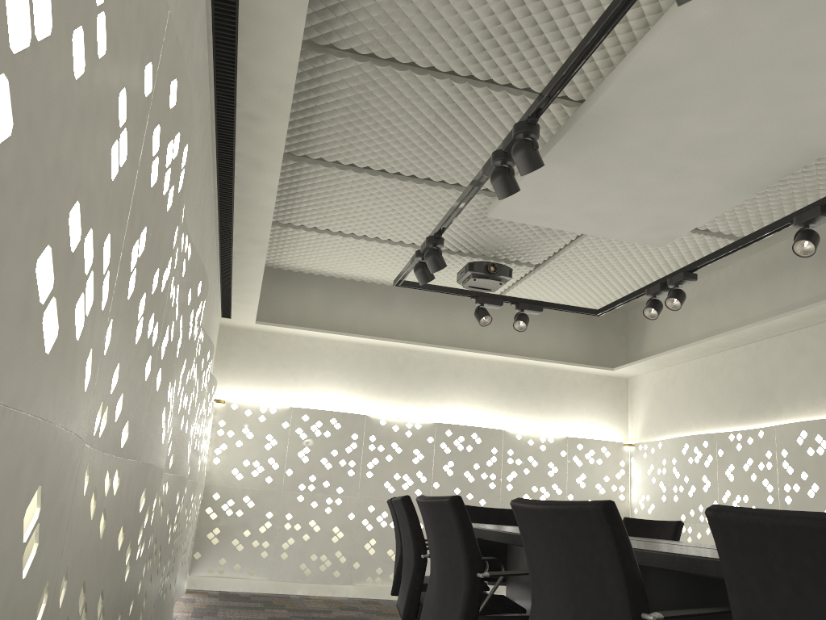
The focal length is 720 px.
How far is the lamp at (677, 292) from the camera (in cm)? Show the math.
Endpoints: (691, 271), (669, 309)
True span ≈ 24.3 cm
Apparent span = √((691 − 669)² + (309 − 271)²) = 44 px
Depth = focal length × true span / apparent span = 720 × 24.3 / 44 = 397.6 cm
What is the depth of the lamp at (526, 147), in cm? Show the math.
Endpoints: (521, 119), (527, 174)
True span ≈ 20.1 cm
Apparent span = √((527 − 521)² + (174 − 119)²) = 55 px
Depth = focal length × true span / apparent span = 720 × 20.1 / 55 = 263.1 cm
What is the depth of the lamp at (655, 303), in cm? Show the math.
Endpoints: (662, 282), (650, 319)
True span ≈ 23.2 cm
Apparent span = √((662 − 650)² + (319 − 282)²) = 39 px
Depth = focal length × true span / apparent span = 720 × 23.2 / 39 = 428.3 cm
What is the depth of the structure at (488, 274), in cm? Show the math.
Endpoints: (457, 272), (510, 279)
True span ≈ 37.9 cm
Apparent span = √((510 − 457)² + (279 − 272)²) = 53 px
Depth = focal length × true span / apparent span = 720 × 37.9 / 53 = 514.9 cm
